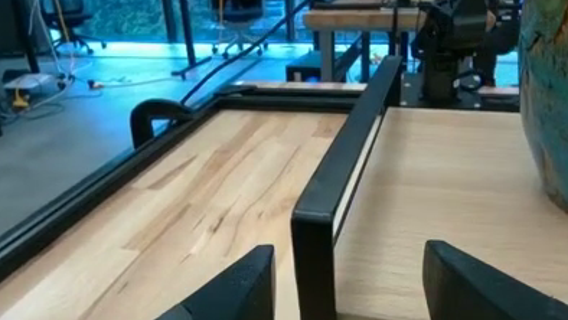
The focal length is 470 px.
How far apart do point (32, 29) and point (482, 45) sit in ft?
16.821

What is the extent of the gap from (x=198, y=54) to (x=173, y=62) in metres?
0.301

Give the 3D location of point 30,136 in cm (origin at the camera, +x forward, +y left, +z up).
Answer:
(361.6, 191.6, 17.7)

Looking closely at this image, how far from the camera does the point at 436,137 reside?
257 millimetres

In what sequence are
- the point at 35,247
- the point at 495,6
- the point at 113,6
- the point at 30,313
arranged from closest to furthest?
1. the point at 30,313
2. the point at 35,247
3. the point at 495,6
4. the point at 113,6

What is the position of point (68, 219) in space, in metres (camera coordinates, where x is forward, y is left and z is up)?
(0.501, 0.228, -0.064)

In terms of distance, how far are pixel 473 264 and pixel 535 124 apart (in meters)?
0.097

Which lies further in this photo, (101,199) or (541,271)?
(101,199)

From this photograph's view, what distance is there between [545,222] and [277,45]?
4540 millimetres

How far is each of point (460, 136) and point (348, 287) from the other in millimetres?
149

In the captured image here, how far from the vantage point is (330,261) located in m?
0.121

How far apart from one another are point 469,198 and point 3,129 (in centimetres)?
426.6

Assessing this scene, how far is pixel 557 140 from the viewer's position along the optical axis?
15.3 centimetres

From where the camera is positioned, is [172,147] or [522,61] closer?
[522,61]

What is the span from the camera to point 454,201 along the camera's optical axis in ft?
0.617

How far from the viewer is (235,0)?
14.506 feet

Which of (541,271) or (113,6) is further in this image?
(113,6)

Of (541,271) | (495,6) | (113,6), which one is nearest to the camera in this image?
(541,271)

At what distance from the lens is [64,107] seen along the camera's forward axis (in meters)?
4.242

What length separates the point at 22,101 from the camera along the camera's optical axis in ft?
13.679

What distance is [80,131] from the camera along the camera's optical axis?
362.6 centimetres

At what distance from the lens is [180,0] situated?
14.908 ft

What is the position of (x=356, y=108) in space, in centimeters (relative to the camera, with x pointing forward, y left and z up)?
(20.0, -3.1, 2.2)
